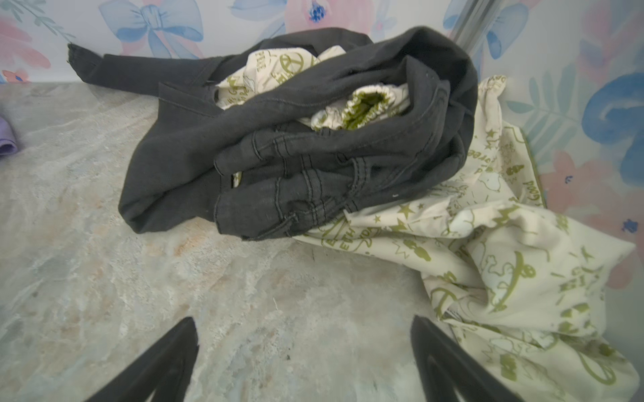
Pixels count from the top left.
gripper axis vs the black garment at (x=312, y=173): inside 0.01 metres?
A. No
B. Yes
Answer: A.
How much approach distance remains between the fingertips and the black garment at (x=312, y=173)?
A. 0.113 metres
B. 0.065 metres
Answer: A.
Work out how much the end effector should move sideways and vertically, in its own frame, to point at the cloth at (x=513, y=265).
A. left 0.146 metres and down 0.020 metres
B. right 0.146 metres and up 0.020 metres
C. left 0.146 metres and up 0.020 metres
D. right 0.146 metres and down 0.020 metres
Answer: D.
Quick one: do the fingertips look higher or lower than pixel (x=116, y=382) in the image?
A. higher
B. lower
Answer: A.
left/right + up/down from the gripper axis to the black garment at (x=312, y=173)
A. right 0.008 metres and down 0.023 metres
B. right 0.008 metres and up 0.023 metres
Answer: B.
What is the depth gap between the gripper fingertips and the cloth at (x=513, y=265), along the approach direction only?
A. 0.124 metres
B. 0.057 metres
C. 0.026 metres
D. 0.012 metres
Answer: B.
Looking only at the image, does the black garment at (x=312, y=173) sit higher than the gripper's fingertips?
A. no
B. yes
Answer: B.
